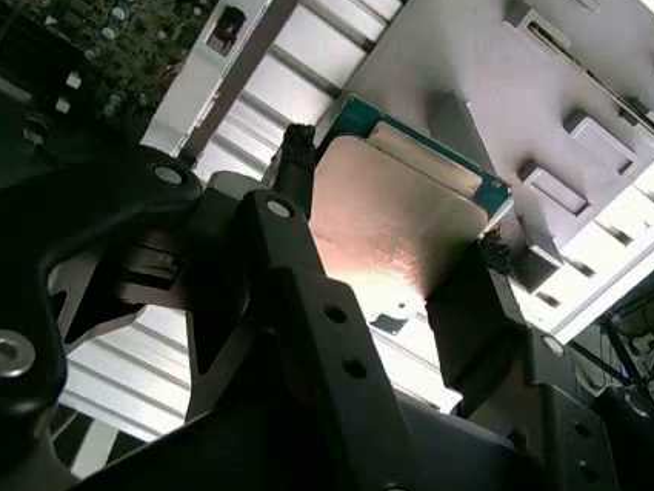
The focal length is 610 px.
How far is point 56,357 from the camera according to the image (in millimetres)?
67

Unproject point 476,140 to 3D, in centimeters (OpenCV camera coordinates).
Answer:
(8.8, -6.1, 35.8)

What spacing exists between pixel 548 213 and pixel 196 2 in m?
0.296

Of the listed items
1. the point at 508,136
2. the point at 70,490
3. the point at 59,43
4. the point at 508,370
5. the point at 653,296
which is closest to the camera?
the point at 70,490

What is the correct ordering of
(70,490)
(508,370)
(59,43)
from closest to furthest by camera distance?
1. (70,490)
2. (508,370)
3. (59,43)

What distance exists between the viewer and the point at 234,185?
0.400ft

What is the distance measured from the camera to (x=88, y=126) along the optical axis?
1.379 ft

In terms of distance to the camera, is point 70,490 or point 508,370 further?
point 508,370

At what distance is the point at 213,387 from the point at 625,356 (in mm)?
1406

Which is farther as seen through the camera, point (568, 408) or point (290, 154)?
point (290, 154)

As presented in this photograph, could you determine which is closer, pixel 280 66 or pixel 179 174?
pixel 179 174

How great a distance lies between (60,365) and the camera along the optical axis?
66 millimetres

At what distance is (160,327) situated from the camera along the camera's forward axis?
1.832 ft

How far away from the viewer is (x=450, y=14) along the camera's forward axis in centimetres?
39.9

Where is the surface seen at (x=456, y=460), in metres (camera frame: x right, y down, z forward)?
(0.017, 0.029, 0.081)

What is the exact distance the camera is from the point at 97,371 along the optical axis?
0.591m

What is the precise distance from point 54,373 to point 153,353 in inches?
21.02

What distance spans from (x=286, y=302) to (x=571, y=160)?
412mm

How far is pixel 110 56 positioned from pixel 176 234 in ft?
1.134

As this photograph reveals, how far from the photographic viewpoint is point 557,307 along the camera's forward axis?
529mm

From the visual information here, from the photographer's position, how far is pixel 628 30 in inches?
15.65

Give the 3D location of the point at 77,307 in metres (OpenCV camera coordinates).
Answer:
(-0.040, 0.010, 0.100)

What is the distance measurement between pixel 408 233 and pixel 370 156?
0.071ft
